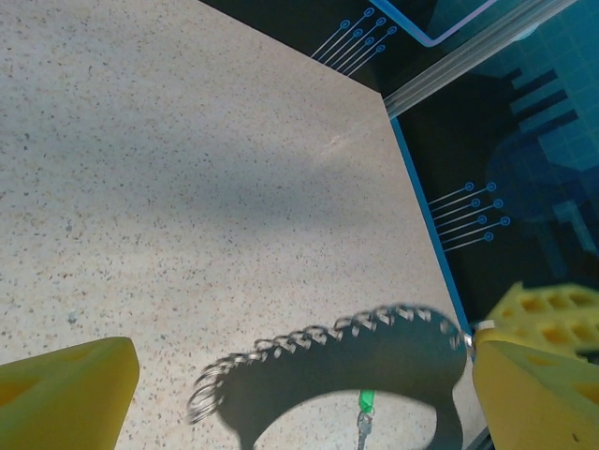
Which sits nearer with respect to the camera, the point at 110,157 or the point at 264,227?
the point at 110,157

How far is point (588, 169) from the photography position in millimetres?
615

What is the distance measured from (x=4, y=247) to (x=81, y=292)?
6.0cm

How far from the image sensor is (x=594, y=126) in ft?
2.00

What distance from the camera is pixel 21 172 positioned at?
28.4 centimetres

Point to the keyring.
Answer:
[393, 360]

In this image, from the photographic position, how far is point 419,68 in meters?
0.79

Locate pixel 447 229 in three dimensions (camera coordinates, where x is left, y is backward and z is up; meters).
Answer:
(-0.320, -0.784, -0.010)

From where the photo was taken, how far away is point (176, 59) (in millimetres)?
440

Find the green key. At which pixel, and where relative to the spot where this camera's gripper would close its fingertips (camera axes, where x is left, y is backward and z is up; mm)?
[365,400], offset (-80, -353, -183)

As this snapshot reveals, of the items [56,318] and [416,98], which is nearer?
[56,318]

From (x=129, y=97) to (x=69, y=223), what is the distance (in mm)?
155

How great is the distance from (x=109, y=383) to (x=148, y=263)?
262 mm

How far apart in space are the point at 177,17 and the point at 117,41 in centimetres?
11.2

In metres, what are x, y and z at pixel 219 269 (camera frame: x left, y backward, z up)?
(0.083, -0.377, -0.047)

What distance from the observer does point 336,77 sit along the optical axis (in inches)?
28.19

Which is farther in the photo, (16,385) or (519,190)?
(519,190)

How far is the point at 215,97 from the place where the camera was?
0.46 metres

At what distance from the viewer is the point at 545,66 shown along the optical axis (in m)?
0.67
